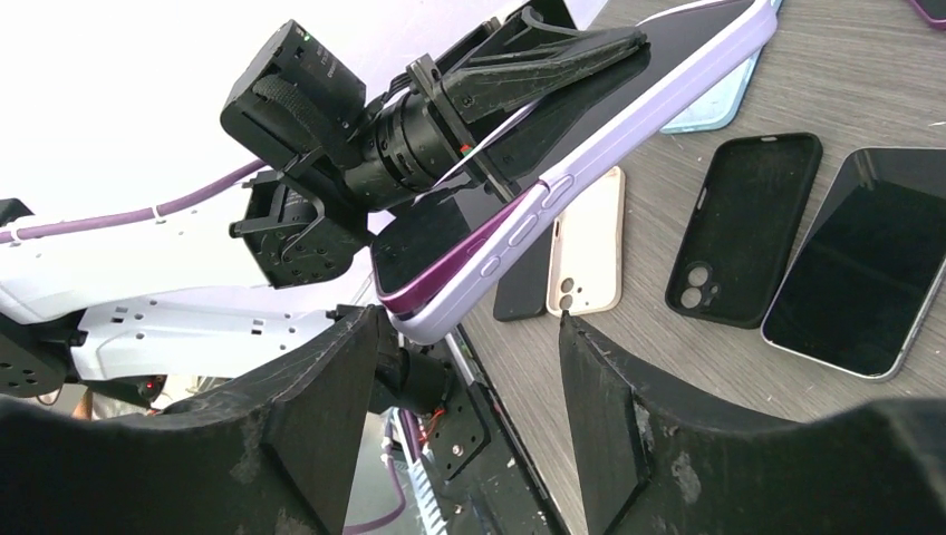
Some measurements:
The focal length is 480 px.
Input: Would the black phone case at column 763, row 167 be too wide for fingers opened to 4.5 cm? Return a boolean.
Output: True
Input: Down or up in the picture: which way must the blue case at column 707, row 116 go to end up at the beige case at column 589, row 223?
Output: Down
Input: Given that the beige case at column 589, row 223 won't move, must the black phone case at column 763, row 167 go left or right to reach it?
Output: Left
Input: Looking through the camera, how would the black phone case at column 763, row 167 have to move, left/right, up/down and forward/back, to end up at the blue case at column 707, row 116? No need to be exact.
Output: Left by 2 cm, up by 6 cm, forward by 6 cm
